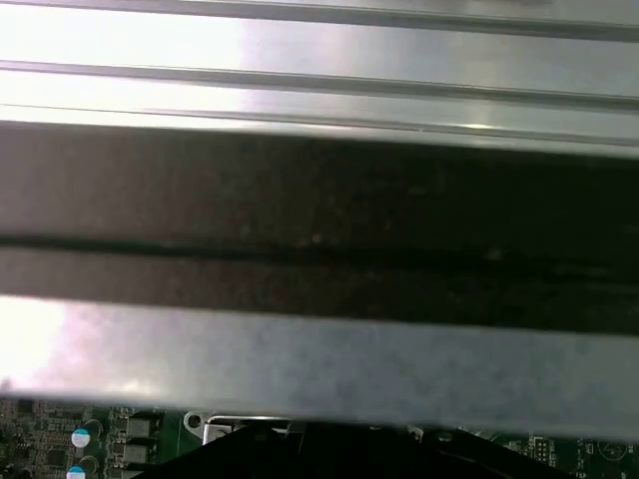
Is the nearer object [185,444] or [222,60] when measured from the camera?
[185,444]

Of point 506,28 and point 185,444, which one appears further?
point 506,28

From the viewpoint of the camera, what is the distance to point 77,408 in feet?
0.559

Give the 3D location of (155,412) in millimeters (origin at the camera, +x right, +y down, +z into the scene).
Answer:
(-70, 73, 169)

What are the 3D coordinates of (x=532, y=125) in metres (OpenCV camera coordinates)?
(0.113, -0.062, 0.207)

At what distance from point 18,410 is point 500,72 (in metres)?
0.283

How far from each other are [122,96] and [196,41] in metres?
0.049

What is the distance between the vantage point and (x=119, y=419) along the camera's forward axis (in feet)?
0.554

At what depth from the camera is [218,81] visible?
0.683ft

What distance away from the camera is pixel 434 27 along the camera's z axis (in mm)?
211

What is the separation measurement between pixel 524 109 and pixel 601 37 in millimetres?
58

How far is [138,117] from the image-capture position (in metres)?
0.207

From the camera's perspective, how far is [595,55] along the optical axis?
0.209 metres

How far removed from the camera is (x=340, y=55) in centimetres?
20.9

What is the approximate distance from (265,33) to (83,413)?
0.204 m

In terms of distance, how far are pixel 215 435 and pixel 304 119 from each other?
156mm

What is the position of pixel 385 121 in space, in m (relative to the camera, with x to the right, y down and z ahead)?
(0.036, -0.064, 0.207)

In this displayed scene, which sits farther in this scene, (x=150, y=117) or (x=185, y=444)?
(x=150, y=117)

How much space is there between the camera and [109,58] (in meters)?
0.209

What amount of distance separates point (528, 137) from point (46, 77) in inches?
10.12

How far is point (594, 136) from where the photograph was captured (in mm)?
205
